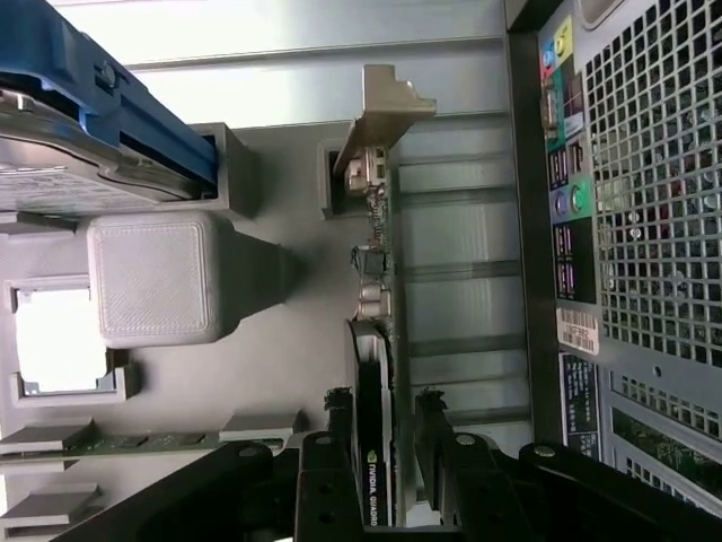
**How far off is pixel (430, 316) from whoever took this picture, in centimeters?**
23.7 cm

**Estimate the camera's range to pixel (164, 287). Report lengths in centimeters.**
9.1 cm

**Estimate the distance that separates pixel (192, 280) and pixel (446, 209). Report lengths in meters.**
0.169 m

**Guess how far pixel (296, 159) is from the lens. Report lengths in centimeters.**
23.1 cm

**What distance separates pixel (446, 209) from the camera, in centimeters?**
23.6 cm

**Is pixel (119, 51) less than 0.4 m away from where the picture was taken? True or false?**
true

